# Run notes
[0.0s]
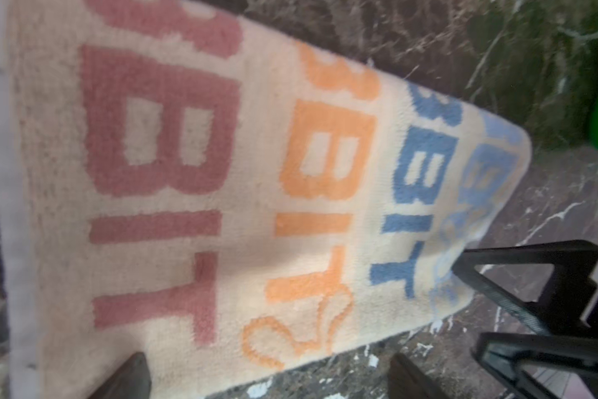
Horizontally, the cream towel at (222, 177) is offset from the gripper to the left.
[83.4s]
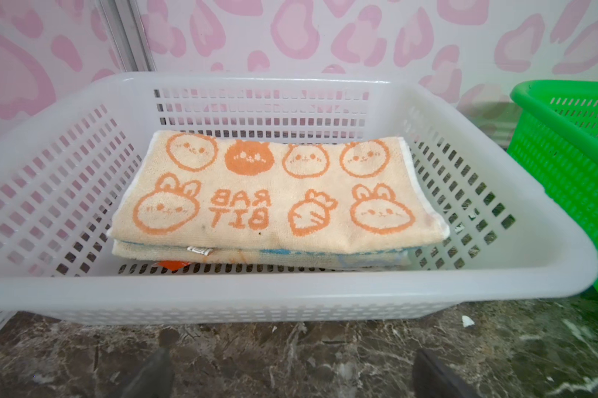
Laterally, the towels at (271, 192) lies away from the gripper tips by 1.5 centimeters to the left.
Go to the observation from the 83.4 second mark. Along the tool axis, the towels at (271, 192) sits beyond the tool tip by 15.3 centimeters.
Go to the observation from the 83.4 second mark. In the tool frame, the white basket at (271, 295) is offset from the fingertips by 0.6 centimeters to the left, 2.0 centimeters up and 1.3 centimeters forward.
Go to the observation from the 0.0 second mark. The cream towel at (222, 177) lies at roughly 9.9 centimeters from the camera.
